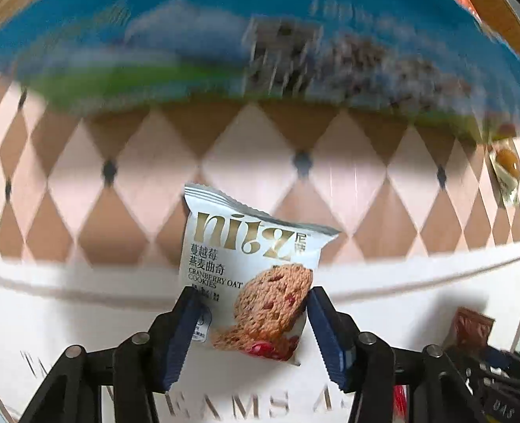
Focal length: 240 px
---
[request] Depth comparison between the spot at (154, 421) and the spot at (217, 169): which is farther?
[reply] the spot at (217, 169)
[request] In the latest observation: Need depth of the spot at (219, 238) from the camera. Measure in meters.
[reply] around 0.112 m
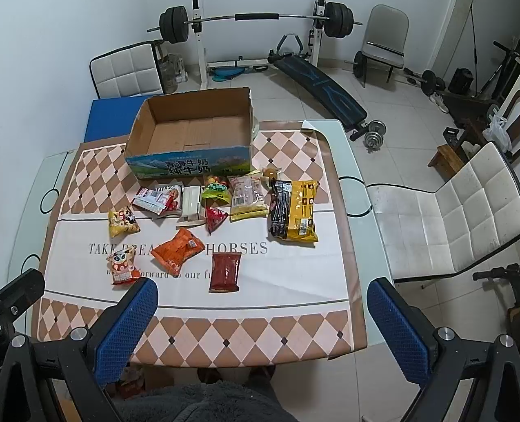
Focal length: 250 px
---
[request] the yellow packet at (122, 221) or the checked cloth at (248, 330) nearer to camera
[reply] the checked cloth
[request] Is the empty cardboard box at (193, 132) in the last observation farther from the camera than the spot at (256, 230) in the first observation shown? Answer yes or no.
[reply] yes
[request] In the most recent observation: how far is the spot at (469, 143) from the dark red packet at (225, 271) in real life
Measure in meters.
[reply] around 2.568 m
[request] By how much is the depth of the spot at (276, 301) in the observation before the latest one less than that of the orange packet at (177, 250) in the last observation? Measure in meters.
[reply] 0.452 m
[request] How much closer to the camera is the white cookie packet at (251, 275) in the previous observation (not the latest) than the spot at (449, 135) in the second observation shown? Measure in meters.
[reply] 1.693 m
